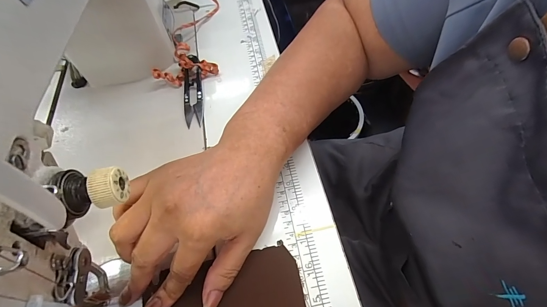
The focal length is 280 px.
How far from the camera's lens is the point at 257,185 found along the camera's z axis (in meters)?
0.213

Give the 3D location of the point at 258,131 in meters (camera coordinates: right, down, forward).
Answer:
(-0.012, -0.018, 0.227)

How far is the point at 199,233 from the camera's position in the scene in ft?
0.602

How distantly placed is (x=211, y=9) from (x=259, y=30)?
0.294 ft

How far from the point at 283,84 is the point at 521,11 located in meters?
0.168

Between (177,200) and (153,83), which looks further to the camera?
(153,83)

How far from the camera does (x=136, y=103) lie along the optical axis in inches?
13.18

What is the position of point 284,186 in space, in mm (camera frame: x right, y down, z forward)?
(10, 32, 264)

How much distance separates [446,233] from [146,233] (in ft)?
0.757

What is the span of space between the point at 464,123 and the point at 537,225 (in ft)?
0.256

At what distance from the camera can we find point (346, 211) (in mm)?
460

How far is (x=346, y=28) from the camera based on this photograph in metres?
0.279

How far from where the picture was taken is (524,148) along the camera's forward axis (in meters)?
0.173

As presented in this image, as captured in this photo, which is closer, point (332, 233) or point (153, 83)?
point (332, 233)

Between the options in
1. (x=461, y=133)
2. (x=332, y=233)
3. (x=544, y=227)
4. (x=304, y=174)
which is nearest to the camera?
(x=544, y=227)

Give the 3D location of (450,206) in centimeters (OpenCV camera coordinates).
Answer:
(14.0, 4.2, 21.8)

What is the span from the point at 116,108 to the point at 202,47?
5.39 inches

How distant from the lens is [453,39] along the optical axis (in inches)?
8.56

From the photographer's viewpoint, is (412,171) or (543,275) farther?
(412,171)

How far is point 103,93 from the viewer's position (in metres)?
0.345

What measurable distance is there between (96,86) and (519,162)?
1.411 feet

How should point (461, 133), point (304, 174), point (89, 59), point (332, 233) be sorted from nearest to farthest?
1. point (461, 133)
2. point (332, 233)
3. point (304, 174)
4. point (89, 59)

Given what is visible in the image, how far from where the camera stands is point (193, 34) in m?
0.401
